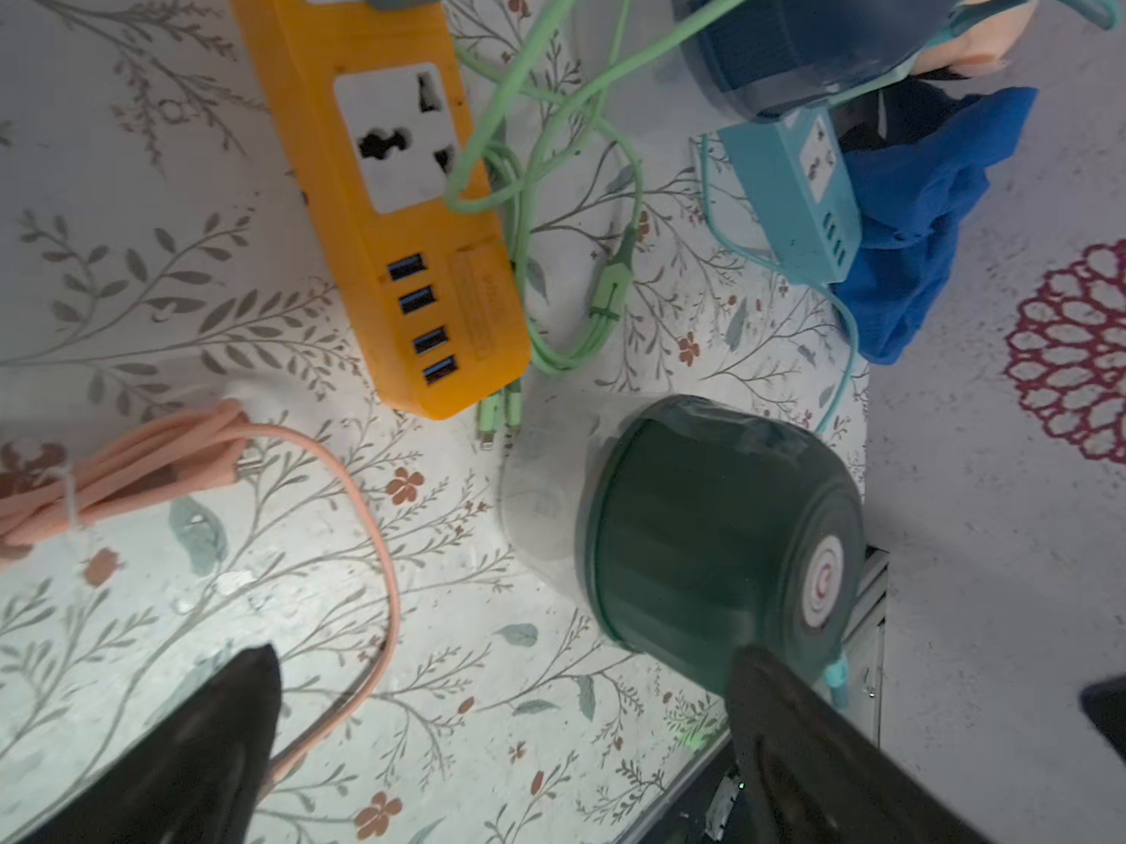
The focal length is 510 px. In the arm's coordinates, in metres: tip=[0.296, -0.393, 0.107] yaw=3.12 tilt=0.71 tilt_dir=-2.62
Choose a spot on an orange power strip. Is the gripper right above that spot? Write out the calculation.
Orange power strip: at (356, 68)
Where the gripper would land: (344, 514)
Error right in the image ≈ -0.002 m
Error up in the image ≈ 0.122 m
Image right, in the arm's axes = (cos(yaw), sin(yaw)) = (cos(3.12), sin(3.12)) = (-1.000, 0.022)
Image up, in the arm's axes = (-sin(yaw), cos(yaw)) = (-0.022, -1.000)
Move = error right · image right + error up · image up = -0.002 · (-1.000, 0.022) + 0.122 · (-0.022, -1.000) = (-0.001, -0.122) m
Target = tip + move = (0.296, -0.393) + (-0.001, -0.122) = (0.295, -0.515) m
Distance to move = √((-0.001)² + (-0.122)²) = 0.122 m
Lined up (within 0.02 m)? 0.122 ≥ 0.02, so no
